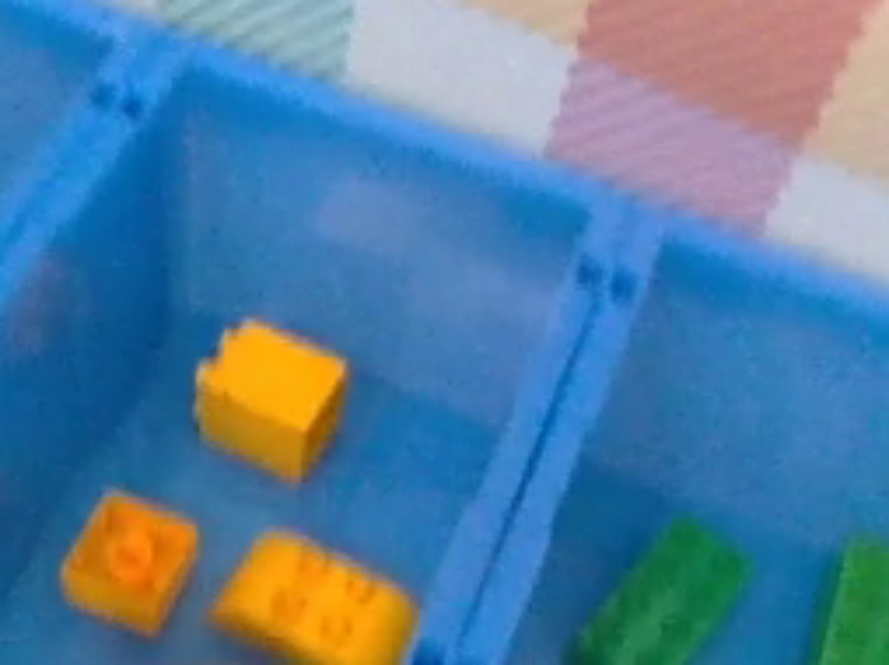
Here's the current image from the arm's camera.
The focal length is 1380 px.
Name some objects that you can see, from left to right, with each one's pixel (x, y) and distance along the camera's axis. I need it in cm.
1. yellow toy brick: [131, 561]; 43.1 cm
2. yellow toy brick: [267, 397]; 44.9 cm

